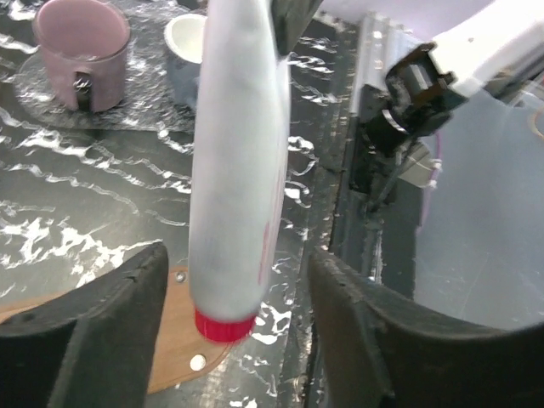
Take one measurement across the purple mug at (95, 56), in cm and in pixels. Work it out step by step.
Real size ≈ 7.8 cm
Opposite edges: (42, 56), (127, 56)
Size in pixels = 127 − 42 = 85 px
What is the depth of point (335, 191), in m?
0.48
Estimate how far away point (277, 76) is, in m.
0.10
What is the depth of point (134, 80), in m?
0.46
